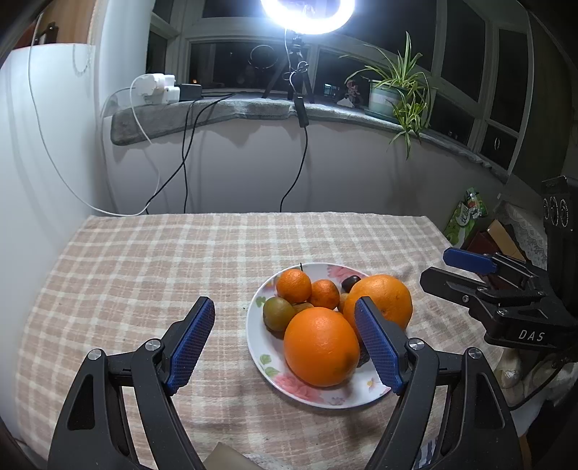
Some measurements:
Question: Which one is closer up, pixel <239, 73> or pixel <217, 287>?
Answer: pixel <217, 287>

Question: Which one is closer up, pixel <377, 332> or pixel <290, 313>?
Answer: pixel <377, 332>

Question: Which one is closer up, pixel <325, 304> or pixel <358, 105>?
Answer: pixel <325, 304>

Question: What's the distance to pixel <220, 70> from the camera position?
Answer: 921 mm

